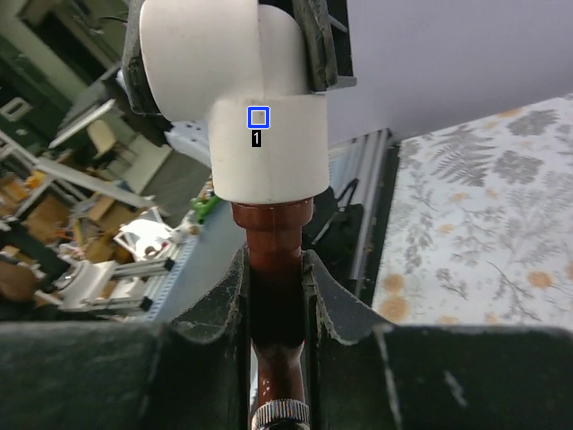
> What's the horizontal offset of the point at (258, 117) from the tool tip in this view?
Left by 0.5 cm.
